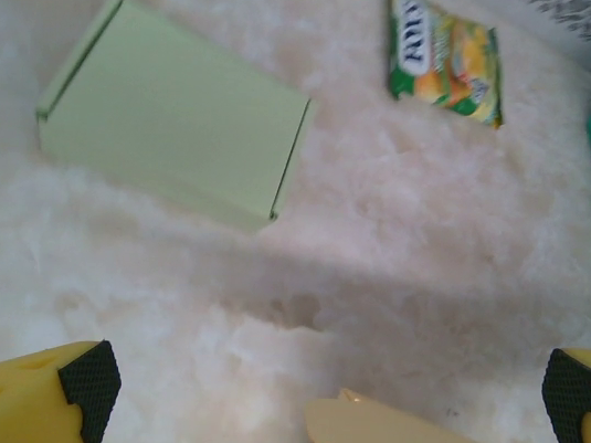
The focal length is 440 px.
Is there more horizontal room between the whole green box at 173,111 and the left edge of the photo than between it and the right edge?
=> no
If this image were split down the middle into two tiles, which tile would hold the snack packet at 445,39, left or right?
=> right
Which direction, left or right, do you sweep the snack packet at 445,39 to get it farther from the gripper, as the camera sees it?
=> right
